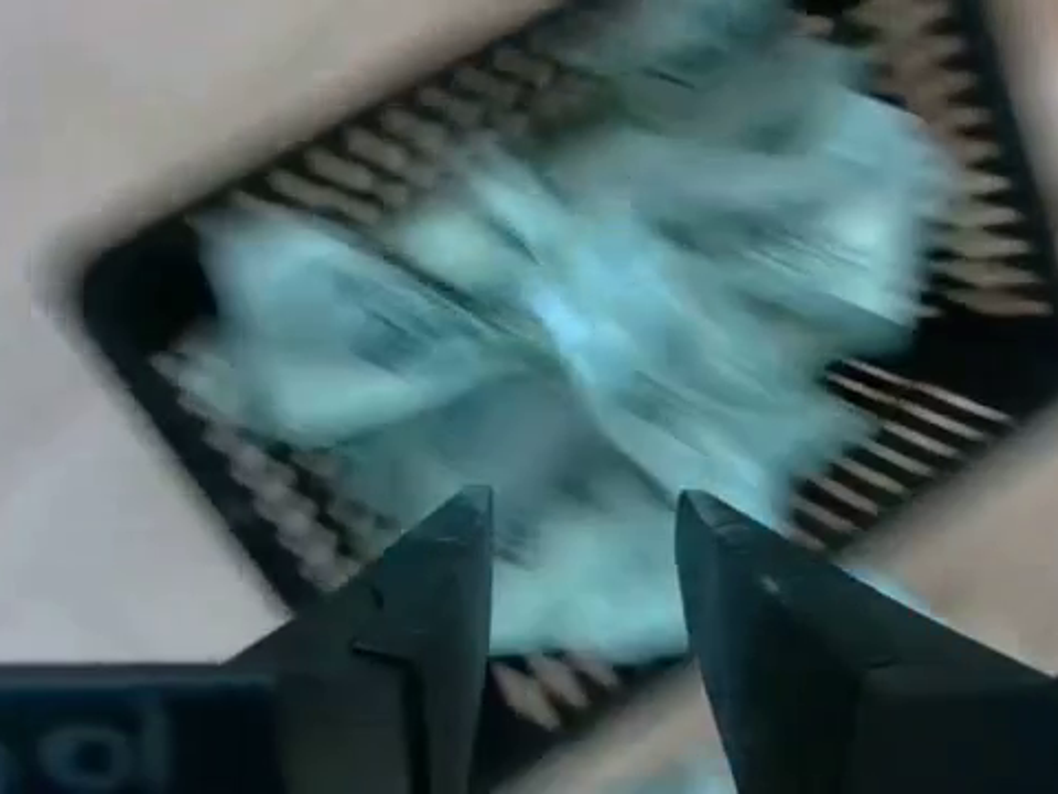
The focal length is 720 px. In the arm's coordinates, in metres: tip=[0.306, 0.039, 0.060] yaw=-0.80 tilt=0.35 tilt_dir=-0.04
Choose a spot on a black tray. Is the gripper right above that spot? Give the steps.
Black tray: pixel (992, 362)
Where the gripper would land: (543, 487)
Error right in the picture: about 0.094 m
Error up in the picture: about 0.023 m
Picture right, in the arm's axes = (cos(yaw), sin(yaw)) = (cos(-0.80), sin(-0.80)) = (0.697, -0.717)
Picture up, in the arm's axes = (-sin(yaw), cos(yaw)) = (0.717, 0.697)
Move = error right * picture right + error up * picture up = 0.094 * (0.697, -0.717) + 0.023 * (0.717, 0.697) = (0.082, -0.051) m
Goal = tip + move = (0.306, 0.039) + (0.082, -0.051) = (0.388, -0.012) m
Distance to move = sqrt(0.082^2 + (-0.051)^2) = 0.097 m
Lined up (within 0.02 m)? 0.097 >= 0.02, so no
